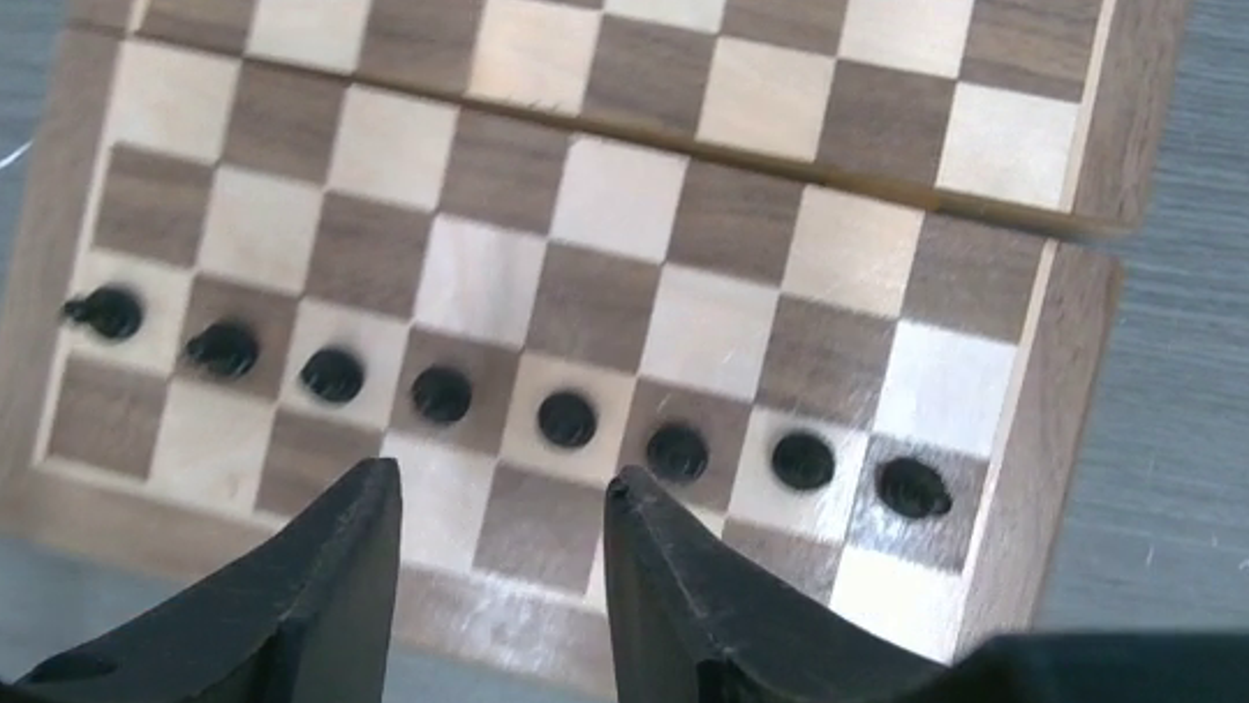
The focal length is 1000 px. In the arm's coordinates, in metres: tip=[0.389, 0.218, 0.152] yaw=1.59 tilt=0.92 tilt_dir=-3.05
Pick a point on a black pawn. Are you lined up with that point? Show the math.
Black pawn: pixel (107, 308)
Where the gripper would land, going straight down: (543, 455)
Error right in the picture ≈ -0.114 m
Error up in the picture ≈ 0.039 m
Picture right, in the arm's axes = (cos(yaw), sin(yaw)) = (cos(1.59), sin(1.59)) = (-0.019, 1.000)
Picture up, in the arm's axes = (-sin(yaw), cos(yaw)) = (-1.000, -0.019)
Move = error right × picture right + error up × picture up = -0.114 × (-0.019, 1.000) + 0.039 × (-1.000, -0.019) = (-0.037, -0.115) m
Goal = tip + move = (0.389, 0.218) + (-0.037, -0.115) = (0.352, 0.103) m
Distance to move = √((-0.037)² + (-0.115)²) = 0.121 m
Lined up (within 0.02 m)? 0.121 ≥ 0.02, so no
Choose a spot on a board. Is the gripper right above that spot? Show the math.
Board: pixel (380, 225)
Where the gripper would land, going straight down: (543, 455)
Error right in the picture ≈ -0.042 m
Error up in the picture ≈ 0.061 m
Picture right, in the arm's axes = (cos(yaw), sin(yaw)) = (cos(1.59), sin(1.59)) = (-0.019, 1.000)
Picture up, in the arm's axes = (-sin(yaw), cos(yaw)) = (-1.000, -0.019)
Move = error right × picture right + error up × picture up = -0.042 × (-0.019, 1.000) + 0.061 × (-1.000, -0.019) = (-0.060, -0.043) m
Goal = tip + move = (0.389, 0.218) + (-0.060, -0.043) = (0.329, 0.175) m
Distance to move = √((-0.060)² + (-0.043)²) = 0.074 m
Lined up (within 0.02 m)? 0.074 ≥ 0.02, so no
